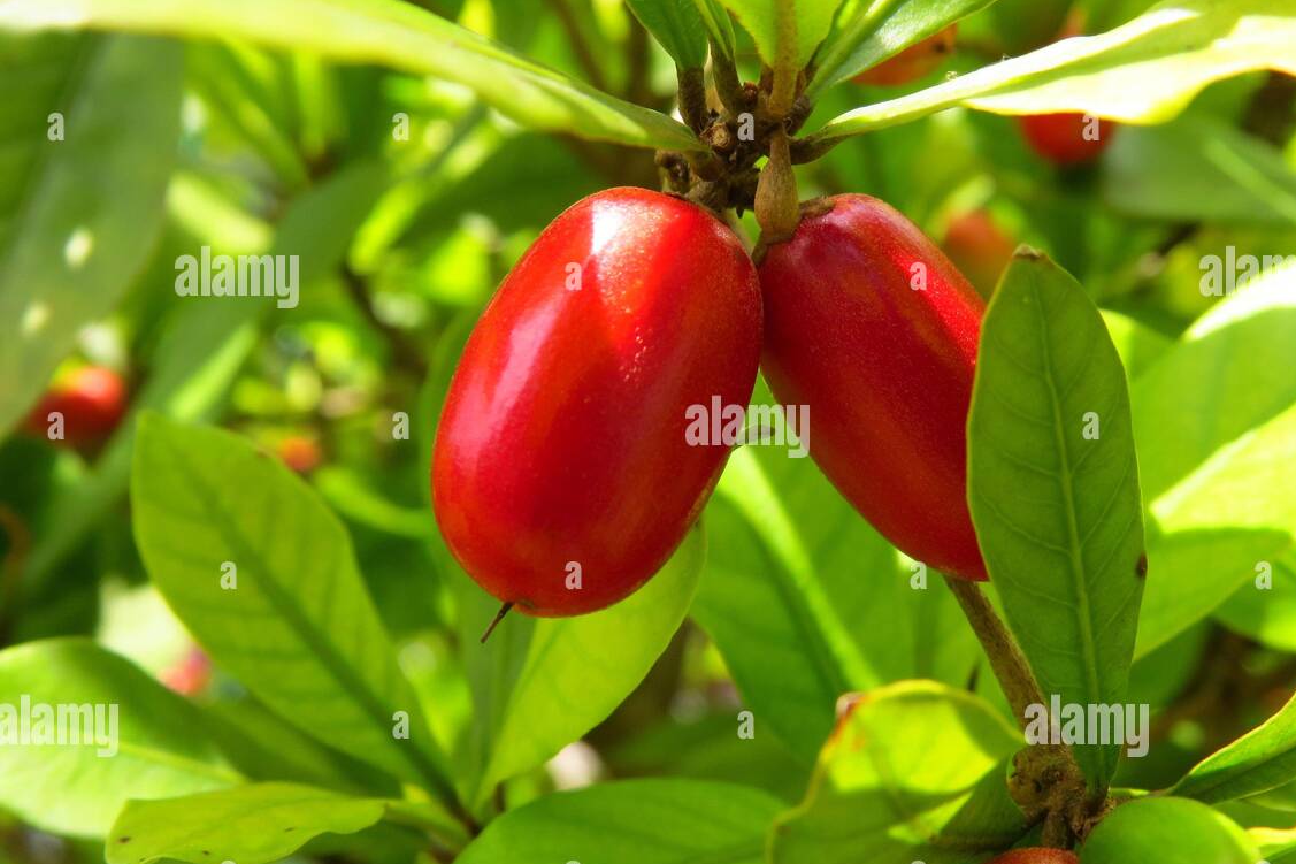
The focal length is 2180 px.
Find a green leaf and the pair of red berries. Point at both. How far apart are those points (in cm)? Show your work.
Green leaf: pixel (1059, 487), depth ≈ 12.6 cm
Pair of red berries: pixel (679, 353), depth ≈ 12.0 cm
Offset in the image plane ≈ 2.3 cm
Depth offset = 12.6 - 12.0 = 0.6 cm
Total distance = √(offset in the image plane² + depth offset²) = √(2.3² + 0.6²) = 2.4 cm
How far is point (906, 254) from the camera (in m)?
0.128
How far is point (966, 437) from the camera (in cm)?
12.4
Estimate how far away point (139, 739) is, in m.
0.163
